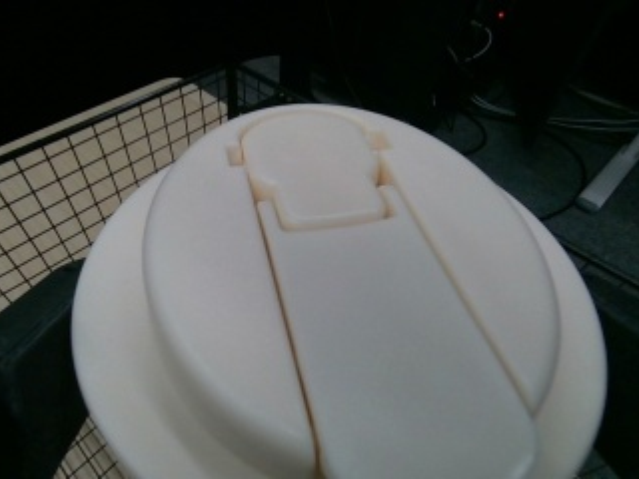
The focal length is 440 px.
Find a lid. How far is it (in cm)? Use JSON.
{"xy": [338, 300], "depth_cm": 6.0}
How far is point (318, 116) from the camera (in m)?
0.086
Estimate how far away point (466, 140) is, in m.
1.602
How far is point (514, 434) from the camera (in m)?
0.050
